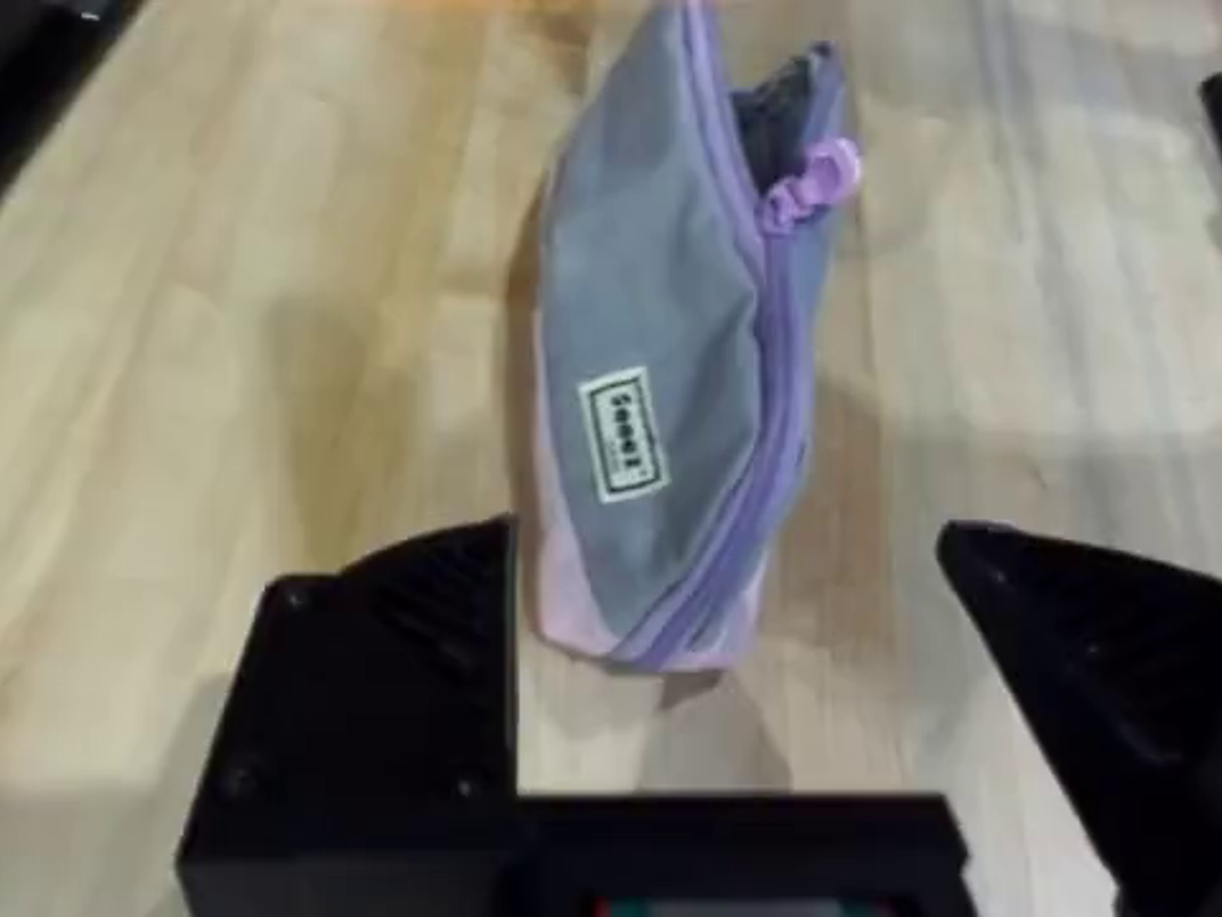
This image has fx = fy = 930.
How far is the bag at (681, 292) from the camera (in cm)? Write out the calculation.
True size ≈ 17.4 cm
Opposite edges: (613, 660), (722, 74)
Size in pixels = √((722 - 613)² + (660 - 74)²) = 596 px
Depth = focal length × true size / size in pixels = 930 × 17.4 / 596 = 27.2 cm
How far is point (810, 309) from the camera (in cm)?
26.2
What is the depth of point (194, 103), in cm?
33.8
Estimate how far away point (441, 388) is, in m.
0.319
